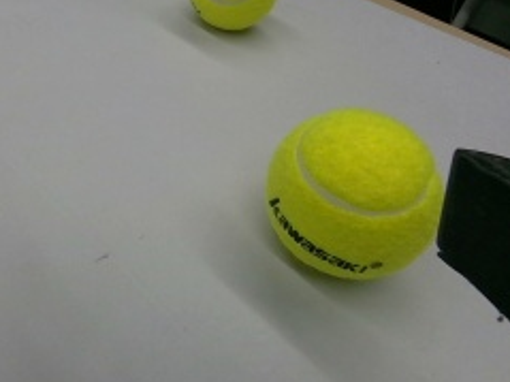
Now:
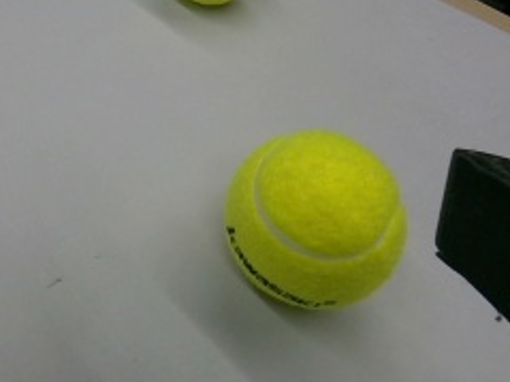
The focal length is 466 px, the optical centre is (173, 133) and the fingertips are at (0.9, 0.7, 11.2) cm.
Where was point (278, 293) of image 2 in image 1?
[324, 259]
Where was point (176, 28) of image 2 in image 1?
[201, 49]
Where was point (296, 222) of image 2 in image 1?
[341, 180]
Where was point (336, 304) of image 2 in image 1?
[381, 267]
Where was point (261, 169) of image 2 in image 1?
[302, 140]
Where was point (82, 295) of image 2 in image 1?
[128, 269]
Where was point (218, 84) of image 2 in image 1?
[244, 95]
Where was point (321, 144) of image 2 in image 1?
[358, 114]
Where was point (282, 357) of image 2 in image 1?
[329, 328]
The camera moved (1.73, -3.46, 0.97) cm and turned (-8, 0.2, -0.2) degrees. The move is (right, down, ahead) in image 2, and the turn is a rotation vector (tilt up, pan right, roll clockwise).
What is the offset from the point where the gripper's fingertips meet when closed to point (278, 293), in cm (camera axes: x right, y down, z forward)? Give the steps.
Same point in image 1: (324, 259)
Lens distortion: small
Without the rotation = (324, 259) rotated by (8, -0.2, 0.2) degrees = (318, 192)
Parallax in y = 192 - 293 = -101 px
Pixels from centre = 192 - 133 = 59 px
Depth = (focal length · move down - pixels from centre · move ahead) / parallax = (466 · (-3.46) - 59 · 0.97) / (-101) = (-1612.36 - 57.23) / (-101) = -1669.59 / (-101) = 16.5 cm
Right of the camera = (x - centre x) · depth / focal length = (278 - 173) · 16.5 / 466 = 3.7 cm
Down from the camera = (y - centre y) · depth / focal length = (293 - 133) · 16.5 / 466 = 5.7 cm
Offset = (right, down, depth) - fingertips = (3.7, 5.7, 16.5) - (0.9, 0.7, 11.2) = (2.8, 5.0, 5.3) cm
Would the fingertips close on that exact spot? no
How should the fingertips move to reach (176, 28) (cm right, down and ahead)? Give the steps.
Same point in image 1: (201, 49)
Lens distortion: small
Without the rotation = (201, 49) rotated by (8, -0.2, 0.2) degrees = (201, -20)
Parallax in y = -20 - 28 = -48 px
Pixels from centre = -20 - 133 = -153 px
Depth = (focal length · move down - pixels from centre · move ahead) / parallax = (466 · (-3.46) - (-153) · 0.97) / (-48) = (-1612.36 - (-148.41)) / (-48) = -1463.95 / (-48) = 30.5 cm
Right of the camera = (x - centre x) · depth / focal length = (176 - 173) · 30.5 / 466 = 0.2 cm
Down from the camera = (y - centre y) · depth / focal length = (28 - 133) · 30.5 / 466 = -6.9 cm
Offset = (right, down, depth) - fingertips = (0.2, -6.9, 30.5) - (0.9, 0.7, 11.2) = (-0.7, -7.6, 19.3) cm
Would the fingertips close on that exact spot? no
